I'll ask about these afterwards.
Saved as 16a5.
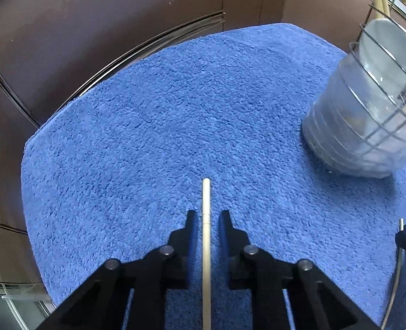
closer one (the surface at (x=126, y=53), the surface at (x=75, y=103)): The surface at (x=75, y=103)
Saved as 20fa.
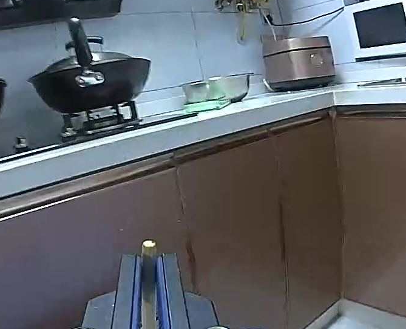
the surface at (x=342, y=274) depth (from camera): 119 cm
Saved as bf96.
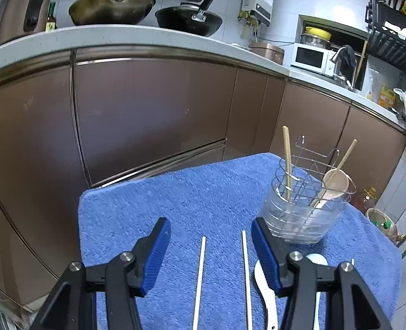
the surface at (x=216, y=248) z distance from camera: 26 cm
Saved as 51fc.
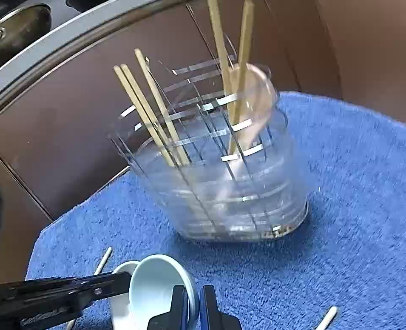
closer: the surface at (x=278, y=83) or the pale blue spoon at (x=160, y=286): The pale blue spoon at (x=160, y=286)
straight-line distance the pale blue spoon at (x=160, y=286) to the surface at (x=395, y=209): 21 cm
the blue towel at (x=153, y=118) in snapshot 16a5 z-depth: 15 cm
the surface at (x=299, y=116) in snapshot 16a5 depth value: 15 cm
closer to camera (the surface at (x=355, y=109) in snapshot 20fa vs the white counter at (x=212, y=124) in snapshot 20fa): The white counter at (x=212, y=124) in snapshot 20fa
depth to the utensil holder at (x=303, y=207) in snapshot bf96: 24 cm
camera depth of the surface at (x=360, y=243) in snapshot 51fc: 18 cm
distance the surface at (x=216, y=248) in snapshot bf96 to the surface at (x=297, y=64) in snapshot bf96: 172 cm
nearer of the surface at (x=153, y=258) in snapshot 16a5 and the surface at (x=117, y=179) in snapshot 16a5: The surface at (x=153, y=258) in snapshot 16a5
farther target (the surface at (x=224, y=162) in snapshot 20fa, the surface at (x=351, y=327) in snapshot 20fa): The surface at (x=351, y=327) in snapshot 20fa
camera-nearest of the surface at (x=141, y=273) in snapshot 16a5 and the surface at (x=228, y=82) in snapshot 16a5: The surface at (x=141, y=273) in snapshot 16a5
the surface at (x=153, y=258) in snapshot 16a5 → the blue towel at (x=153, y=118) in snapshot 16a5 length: 11 cm
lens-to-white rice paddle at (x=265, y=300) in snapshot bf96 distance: 18 cm
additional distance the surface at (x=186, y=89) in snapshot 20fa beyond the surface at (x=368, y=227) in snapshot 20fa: 17 cm
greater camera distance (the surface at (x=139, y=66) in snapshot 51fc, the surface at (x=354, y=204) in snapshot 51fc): The surface at (x=139, y=66) in snapshot 51fc
